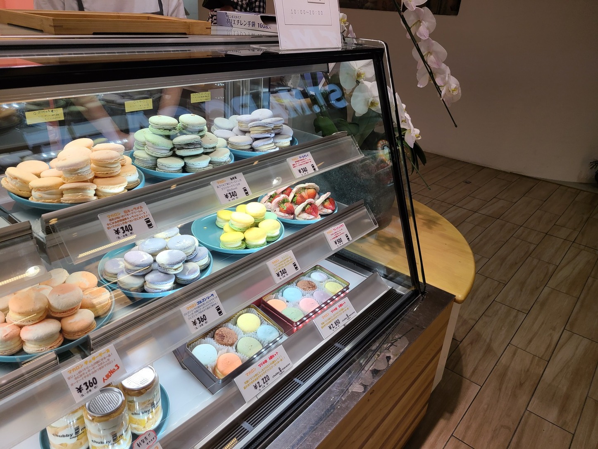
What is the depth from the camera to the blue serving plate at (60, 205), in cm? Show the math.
Opposite edges: (17, 202), (146, 181)
True size across the line of sight ≈ 23.9 cm
Size in pixels = √((146 - 17)² + (202 - 181)²) = 131 px
Focal length ≈ 450 px
Depth = focal length × true size / size in pixels = 450 × 23.9 / 131 = 82.1 cm
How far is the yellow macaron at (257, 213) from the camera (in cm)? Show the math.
Opposite edges: (245, 211), (266, 211)
True size across the line of sight ≈ 5.3 cm
Size in pixels = 266 - 245 = 21 px
Depth = focal length × true size / size in pixels = 450 × 5.3 / 21 = 113.6 cm
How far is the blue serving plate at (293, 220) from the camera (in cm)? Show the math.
Opposite edges: (256, 200), (338, 208)
True size across the line of sight ≈ 22.9 cm
Size in pixels = √((338 - 256)² + (208 - 200)²) = 82 px
Depth = focal length × true size / size in pixels = 450 × 22.9 / 82 = 125.7 cm
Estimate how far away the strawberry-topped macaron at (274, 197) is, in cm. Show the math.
Opposite edges: (264, 205), (291, 188)
True size across the line of sight ≈ 8.6 cm
Size in pixels = √((291 - 264)² + (205 - 188)²) = 32 px
Depth = focal length × true size / size in pixels = 450 × 8.6 / 32 = 120.9 cm
